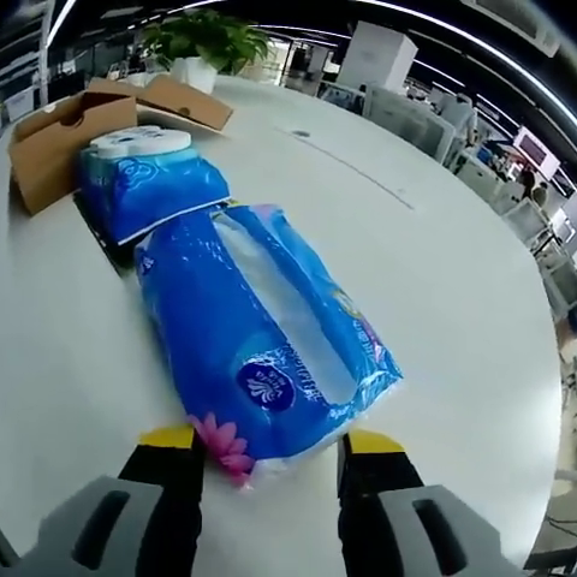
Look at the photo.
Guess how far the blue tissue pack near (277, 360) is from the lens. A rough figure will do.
About 3 inches.
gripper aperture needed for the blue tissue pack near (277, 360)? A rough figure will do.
About 3 inches.
